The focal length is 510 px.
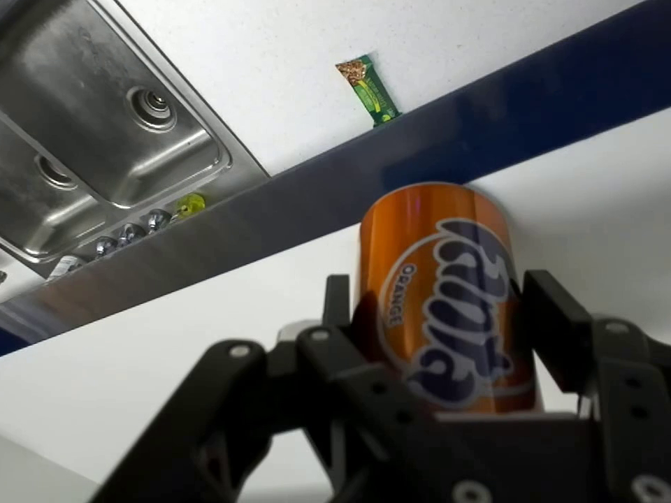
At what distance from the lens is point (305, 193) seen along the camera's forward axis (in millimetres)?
247

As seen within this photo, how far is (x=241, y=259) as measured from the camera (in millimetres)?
239

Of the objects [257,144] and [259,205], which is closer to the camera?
[259,205]

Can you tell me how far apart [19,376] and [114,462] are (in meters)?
0.141

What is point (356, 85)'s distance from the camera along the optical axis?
0.848m

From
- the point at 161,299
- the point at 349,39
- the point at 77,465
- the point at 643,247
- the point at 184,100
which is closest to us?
the point at 643,247

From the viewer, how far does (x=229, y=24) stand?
2.690 feet

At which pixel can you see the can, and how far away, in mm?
(427, 230), 157 mm

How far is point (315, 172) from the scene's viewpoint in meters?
0.255

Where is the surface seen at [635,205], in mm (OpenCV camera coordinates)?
(105, -16, 179)

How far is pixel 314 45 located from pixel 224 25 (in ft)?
0.488

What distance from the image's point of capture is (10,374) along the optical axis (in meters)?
0.352

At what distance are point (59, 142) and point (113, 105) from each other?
0.179 metres

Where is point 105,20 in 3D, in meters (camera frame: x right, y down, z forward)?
(-0.382, -0.385, 0.861)

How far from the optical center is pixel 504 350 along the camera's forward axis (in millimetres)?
133

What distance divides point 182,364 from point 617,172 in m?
0.244

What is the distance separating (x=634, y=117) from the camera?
0.158 metres

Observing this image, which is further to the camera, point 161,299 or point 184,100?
point 184,100
